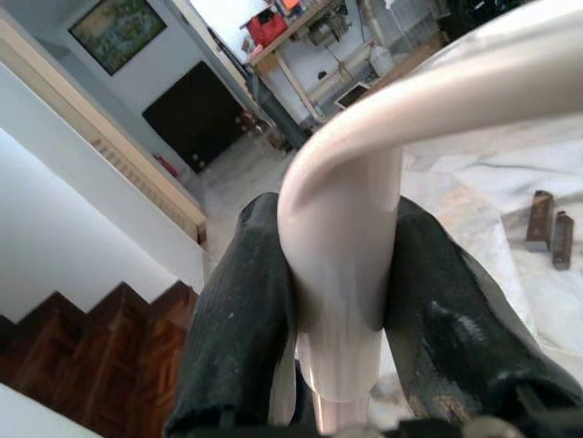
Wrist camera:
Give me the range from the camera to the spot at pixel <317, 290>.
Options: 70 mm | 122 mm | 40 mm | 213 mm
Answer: 70 mm
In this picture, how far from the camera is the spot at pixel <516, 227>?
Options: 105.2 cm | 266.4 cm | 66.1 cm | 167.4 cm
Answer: 105.2 cm
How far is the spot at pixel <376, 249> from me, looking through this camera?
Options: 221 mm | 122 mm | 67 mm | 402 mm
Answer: 67 mm
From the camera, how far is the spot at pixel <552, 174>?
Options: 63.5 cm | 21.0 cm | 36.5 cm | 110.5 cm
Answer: 110.5 cm
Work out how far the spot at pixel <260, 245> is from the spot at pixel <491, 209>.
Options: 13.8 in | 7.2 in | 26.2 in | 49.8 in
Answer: 49.8 in
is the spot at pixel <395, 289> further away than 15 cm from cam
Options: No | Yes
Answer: No
